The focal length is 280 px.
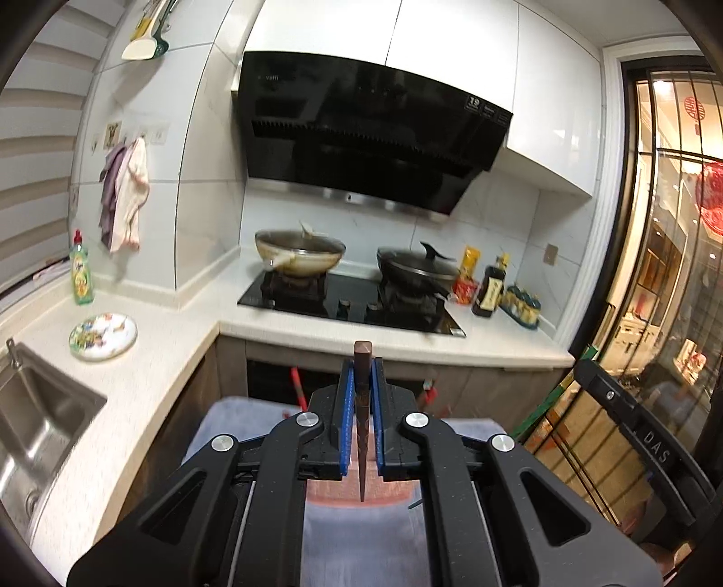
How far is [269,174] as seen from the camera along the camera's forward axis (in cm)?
102.1

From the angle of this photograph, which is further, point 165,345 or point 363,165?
point 363,165

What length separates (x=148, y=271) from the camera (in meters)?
0.623

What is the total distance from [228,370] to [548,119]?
1414 mm

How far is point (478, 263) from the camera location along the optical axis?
133.8cm

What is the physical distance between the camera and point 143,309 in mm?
615

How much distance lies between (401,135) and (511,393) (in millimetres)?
1017

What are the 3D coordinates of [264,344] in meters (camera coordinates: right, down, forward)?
(-0.276, 0.146, 0.738)

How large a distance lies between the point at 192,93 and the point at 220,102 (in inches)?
6.14

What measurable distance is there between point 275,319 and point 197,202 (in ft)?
1.402

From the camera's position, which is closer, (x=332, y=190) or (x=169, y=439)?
(x=169, y=439)

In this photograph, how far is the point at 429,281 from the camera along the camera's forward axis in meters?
0.894

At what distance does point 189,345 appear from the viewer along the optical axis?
0.551 metres

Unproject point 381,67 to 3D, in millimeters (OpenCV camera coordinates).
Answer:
(55, -664, 620)

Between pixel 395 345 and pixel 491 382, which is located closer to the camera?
pixel 395 345

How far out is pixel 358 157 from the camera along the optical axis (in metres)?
0.975

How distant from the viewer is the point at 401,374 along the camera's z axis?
2.691ft

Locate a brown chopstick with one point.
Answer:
(363, 407)
